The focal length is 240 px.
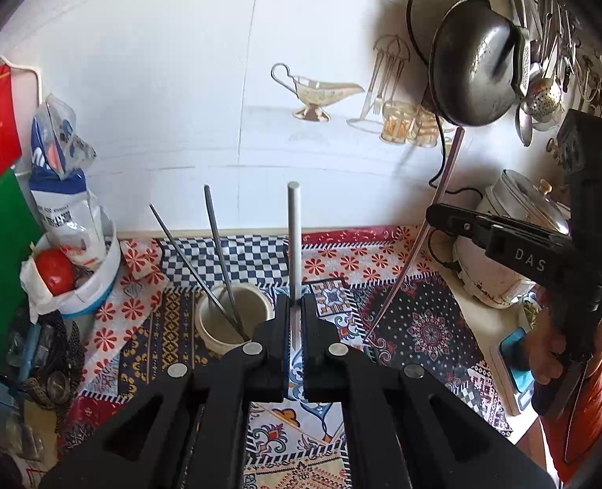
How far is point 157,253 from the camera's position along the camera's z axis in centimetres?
41.0

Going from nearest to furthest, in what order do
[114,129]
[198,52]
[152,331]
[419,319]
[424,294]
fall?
[198,52] → [114,129] → [152,331] → [419,319] → [424,294]

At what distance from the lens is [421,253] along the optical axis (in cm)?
54.3

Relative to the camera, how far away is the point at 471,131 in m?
0.361

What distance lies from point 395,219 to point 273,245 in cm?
26.9

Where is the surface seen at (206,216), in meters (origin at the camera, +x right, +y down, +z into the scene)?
(-0.165, -0.048, 0.400)

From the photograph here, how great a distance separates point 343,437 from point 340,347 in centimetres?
29.2

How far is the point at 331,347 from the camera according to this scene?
0.077 meters

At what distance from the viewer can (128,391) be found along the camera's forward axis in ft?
0.757

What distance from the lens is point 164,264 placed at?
395 mm

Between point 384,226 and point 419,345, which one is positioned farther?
point 384,226

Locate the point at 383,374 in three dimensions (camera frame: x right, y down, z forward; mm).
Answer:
(26, 42, 66)

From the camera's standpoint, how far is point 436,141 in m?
0.370

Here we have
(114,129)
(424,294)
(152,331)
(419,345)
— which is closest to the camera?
(114,129)

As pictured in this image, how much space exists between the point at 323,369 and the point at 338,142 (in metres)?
0.344

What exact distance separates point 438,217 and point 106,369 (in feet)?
1.483

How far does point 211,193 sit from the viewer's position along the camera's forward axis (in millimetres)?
369

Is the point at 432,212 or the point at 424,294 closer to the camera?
the point at 432,212

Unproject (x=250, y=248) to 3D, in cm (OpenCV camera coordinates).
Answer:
(-9.5, 0.7, 45.2)

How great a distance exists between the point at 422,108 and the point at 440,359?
1.428 ft

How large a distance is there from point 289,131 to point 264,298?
23.2 centimetres

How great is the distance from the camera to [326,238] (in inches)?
18.69

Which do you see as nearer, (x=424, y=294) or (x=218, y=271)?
(x=218, y=271)
